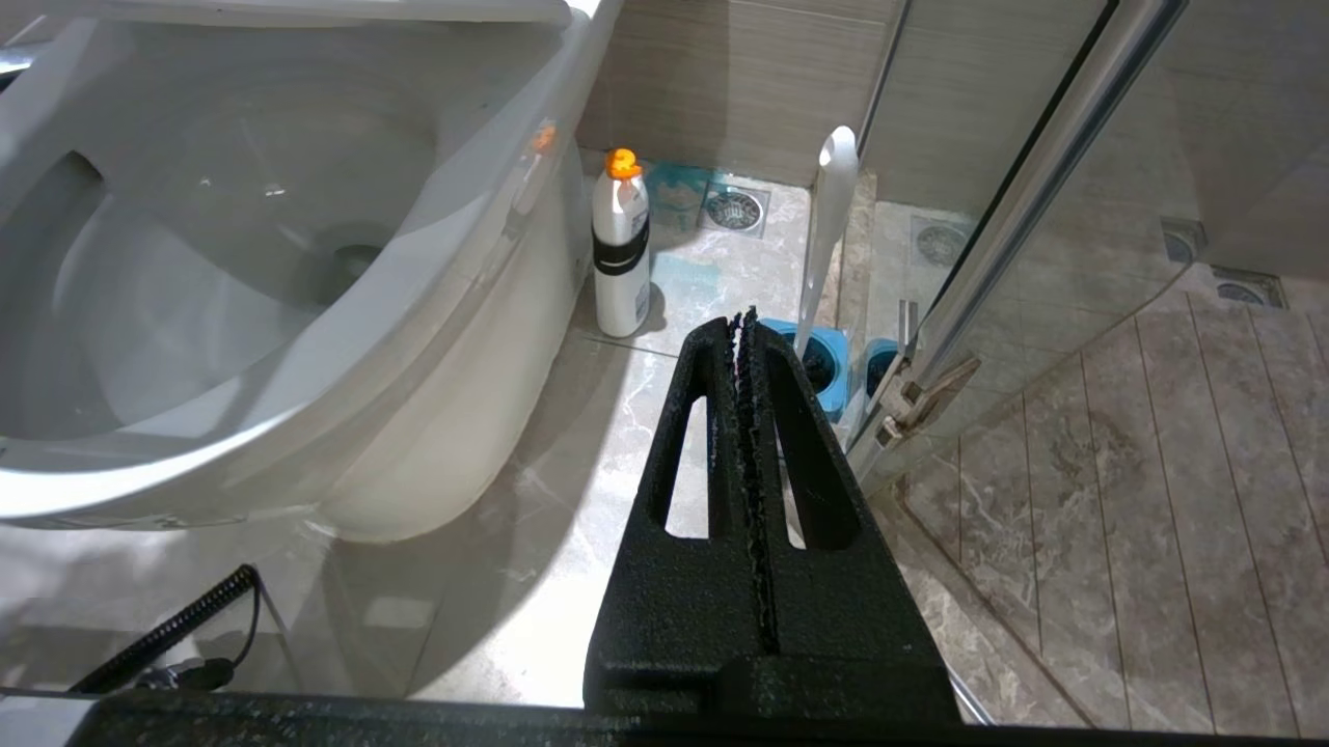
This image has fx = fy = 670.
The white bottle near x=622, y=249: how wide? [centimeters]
5.8 cm
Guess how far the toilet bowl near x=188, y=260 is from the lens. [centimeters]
55.5 cm
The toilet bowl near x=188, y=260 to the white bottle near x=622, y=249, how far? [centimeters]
37.8 cm
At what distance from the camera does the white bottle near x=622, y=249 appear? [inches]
27.1 in
